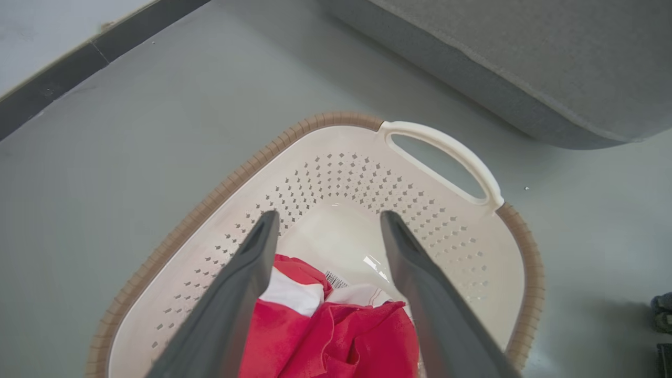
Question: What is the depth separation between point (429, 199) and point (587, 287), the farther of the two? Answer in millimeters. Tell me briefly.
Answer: Around 109mm deeper.

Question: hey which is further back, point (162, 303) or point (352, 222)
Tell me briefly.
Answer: My answer is point (352, 222).

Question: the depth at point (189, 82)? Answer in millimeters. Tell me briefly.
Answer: I'd estimate 480mm.

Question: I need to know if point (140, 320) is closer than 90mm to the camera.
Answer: No.

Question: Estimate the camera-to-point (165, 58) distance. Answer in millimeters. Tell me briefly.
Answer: 495mm.

